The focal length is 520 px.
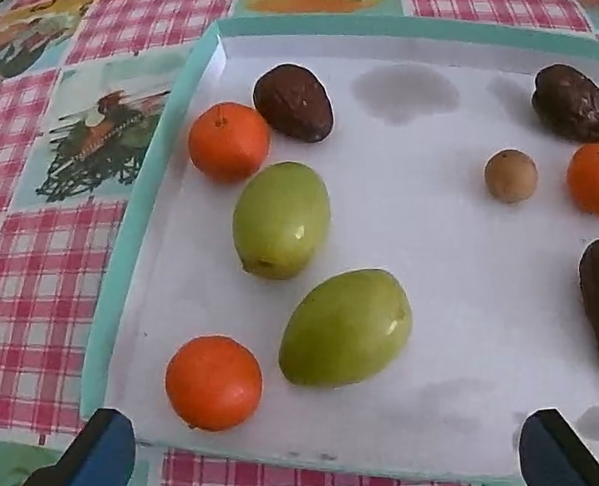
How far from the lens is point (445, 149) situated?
0.246 meters

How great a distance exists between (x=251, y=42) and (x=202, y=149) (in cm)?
9.8

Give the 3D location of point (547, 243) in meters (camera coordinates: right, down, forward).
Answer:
(0.112, -0.001, 0.213)

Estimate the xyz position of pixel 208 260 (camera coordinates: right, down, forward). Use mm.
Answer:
(-41, 8, 230)

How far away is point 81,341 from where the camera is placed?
22.1 centimetres

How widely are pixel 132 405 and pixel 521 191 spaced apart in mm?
193

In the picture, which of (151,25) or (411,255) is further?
(151,25)

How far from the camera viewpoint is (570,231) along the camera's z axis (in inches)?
8.47

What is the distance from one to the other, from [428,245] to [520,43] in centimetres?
13.9

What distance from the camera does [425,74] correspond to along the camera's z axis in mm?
274

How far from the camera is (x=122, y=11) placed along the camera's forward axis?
355 millimetres

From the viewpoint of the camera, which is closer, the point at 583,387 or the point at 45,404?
the point at 583,387

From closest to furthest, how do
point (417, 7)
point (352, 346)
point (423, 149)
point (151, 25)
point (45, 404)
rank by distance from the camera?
point (352, 346) < point (45, 404) < point (423, 149) < point (417, 7) < point (151, 25)

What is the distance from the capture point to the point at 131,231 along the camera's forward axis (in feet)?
0.710

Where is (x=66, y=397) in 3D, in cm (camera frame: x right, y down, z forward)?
(-10.6, 6.8, 20.7)

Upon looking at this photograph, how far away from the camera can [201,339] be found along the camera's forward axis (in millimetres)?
187

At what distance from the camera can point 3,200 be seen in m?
0.275

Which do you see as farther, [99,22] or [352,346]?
[99,22]

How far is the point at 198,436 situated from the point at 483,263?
140 mm

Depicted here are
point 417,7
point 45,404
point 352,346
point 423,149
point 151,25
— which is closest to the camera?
point 352,346

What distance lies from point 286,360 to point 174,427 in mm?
57

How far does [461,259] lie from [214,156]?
11.9 cm

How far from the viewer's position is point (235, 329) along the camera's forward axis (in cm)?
21.2
